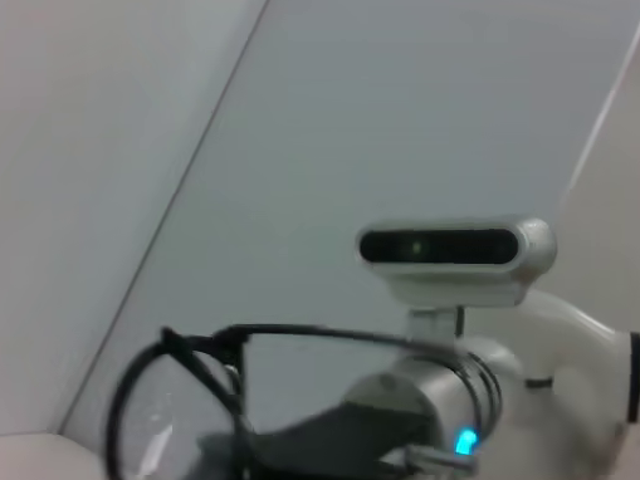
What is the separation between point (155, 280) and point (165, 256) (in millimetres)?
29

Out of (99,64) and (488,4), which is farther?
(488,4)

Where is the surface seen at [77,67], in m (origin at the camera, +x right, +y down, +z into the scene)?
(-0.194, -0.138, 0.610)

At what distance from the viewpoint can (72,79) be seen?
0.61 m

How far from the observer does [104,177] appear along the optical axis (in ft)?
2.33

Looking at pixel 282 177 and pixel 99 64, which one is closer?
pixel 99 64

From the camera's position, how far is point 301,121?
0.84 meters

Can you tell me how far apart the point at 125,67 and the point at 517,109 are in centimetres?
39.2

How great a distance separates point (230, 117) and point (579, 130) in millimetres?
367

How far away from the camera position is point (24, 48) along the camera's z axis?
21.44 inches

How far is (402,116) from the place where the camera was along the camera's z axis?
2.678ft

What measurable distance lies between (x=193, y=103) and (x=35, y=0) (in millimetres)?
288

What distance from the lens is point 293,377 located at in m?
0.79

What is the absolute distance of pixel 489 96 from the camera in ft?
2.63

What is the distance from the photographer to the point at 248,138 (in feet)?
2.79

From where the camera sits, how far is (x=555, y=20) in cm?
80.6

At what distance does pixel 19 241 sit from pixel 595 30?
23.30 inches

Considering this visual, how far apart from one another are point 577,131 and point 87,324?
1.754 ft

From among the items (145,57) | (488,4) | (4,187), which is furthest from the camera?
(488,4)

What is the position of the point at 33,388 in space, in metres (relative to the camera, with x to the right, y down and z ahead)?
(-0.279, 0.145, 0.736)

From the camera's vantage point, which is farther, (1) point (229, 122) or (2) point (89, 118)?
(1) point (229, 122)

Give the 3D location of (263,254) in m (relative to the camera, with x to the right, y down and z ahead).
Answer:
(-0.061, 0.016, 0.820)

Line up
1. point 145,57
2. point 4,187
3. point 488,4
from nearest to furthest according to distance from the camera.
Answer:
point 4,187 < point 145,57 < point 488,4
